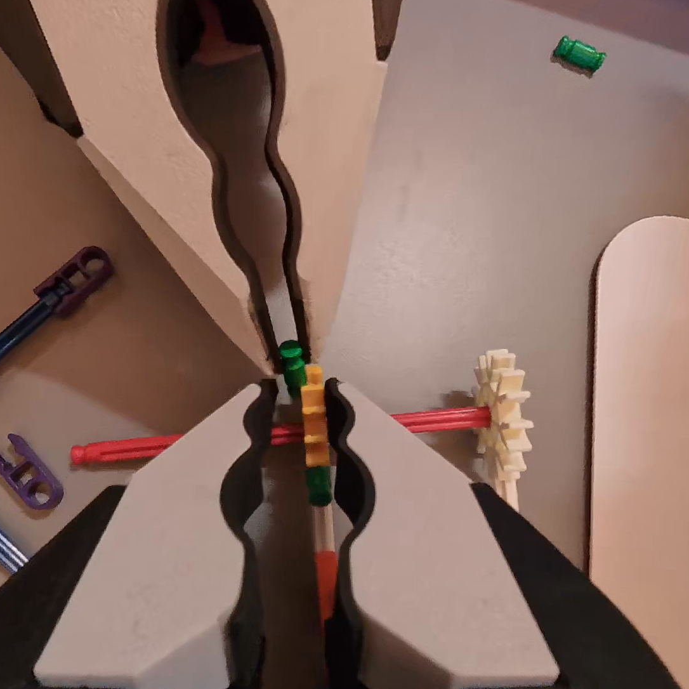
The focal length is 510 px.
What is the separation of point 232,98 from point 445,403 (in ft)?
0.418

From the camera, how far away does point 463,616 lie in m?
0.066

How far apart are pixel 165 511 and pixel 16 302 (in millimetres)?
110

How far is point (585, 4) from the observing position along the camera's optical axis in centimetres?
23.5

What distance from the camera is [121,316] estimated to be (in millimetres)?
160

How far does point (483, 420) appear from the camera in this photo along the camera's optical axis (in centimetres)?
15.0

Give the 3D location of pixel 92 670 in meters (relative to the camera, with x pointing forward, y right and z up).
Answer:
(0.054, -0.031, -0.040)

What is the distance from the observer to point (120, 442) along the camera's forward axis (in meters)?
0.141

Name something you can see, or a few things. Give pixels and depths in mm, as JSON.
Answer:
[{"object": "red rod", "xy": [127, 448], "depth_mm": 140}, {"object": "yellow connector", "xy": [314, 424], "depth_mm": 133}, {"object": "cream gear", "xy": [502, 418], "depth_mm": 145}]

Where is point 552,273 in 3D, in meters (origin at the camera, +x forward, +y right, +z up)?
(0.195, 0.072, 0.022)

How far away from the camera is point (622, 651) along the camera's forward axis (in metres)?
0.063

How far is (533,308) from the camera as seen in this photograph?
0.621 ft

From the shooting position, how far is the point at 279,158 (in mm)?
111
